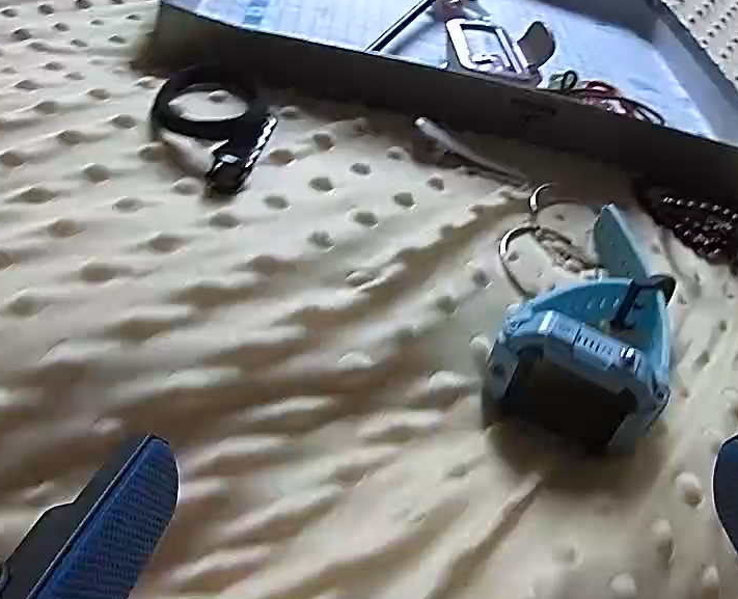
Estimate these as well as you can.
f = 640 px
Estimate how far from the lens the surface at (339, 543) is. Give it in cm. 14.7 centimetres
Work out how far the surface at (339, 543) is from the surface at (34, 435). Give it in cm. 7.8 centimetres
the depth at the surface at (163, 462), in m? 0.109 metres
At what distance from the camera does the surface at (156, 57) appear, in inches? 10.7 inches
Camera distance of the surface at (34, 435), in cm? 13.5 centimetres
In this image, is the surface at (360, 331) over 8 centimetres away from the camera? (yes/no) Yes
